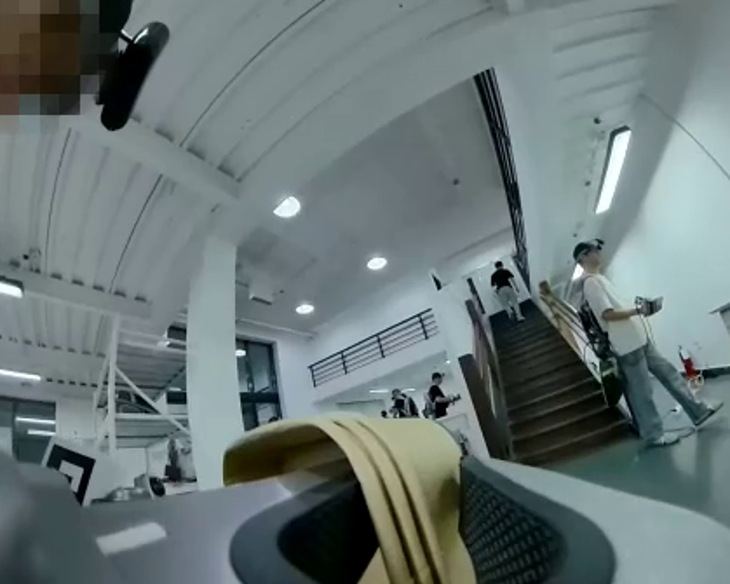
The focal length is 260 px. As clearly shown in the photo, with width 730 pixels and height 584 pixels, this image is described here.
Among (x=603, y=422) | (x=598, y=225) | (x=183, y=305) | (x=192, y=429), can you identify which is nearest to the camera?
(x=192, y=429)

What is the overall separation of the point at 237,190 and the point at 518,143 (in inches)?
88.89

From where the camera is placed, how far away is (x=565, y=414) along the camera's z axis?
2.023m

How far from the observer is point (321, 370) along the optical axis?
8.397 metres

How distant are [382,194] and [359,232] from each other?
1199 millimetres

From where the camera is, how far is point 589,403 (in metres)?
1.897

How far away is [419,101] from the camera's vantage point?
1.309 meters

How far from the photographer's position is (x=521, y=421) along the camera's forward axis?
2343mm

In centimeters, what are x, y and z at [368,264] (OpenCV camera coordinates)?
(8.6, -78.5, 747.6)

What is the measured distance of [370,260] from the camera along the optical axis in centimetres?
747.9

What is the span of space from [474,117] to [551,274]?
336.4 cm

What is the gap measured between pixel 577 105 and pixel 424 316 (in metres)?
5.924

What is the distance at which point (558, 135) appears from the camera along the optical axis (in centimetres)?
163.6

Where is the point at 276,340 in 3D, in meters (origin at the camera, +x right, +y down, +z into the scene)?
(-2.856, 1.493, 8.336)

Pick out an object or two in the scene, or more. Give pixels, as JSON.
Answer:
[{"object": "staircase", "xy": [544, 386]}]

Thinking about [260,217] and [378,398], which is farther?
[378,398]

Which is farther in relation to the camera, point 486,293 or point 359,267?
point 359,267

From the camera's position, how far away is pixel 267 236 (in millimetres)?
6202
